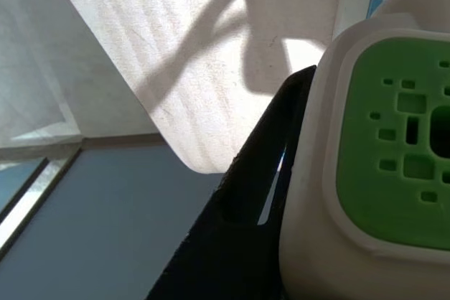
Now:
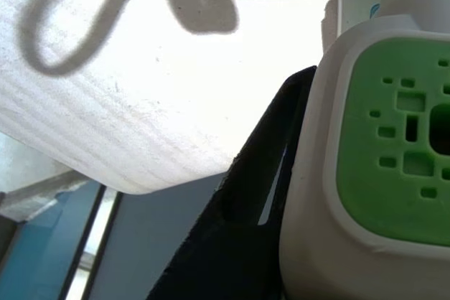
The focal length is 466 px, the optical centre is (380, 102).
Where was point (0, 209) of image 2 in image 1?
out of view
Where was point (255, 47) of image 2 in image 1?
out of view
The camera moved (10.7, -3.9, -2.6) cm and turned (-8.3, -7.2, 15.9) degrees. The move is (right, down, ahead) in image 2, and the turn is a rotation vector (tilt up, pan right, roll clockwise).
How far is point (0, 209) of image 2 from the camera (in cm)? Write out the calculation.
Match in image 1: out of view, so can't triangulate
Depth ≈ 180.6 cm
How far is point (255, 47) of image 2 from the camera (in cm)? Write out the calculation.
Match in image 1: out of view, so can't triangulate
Depth ≈ 22.0 cm
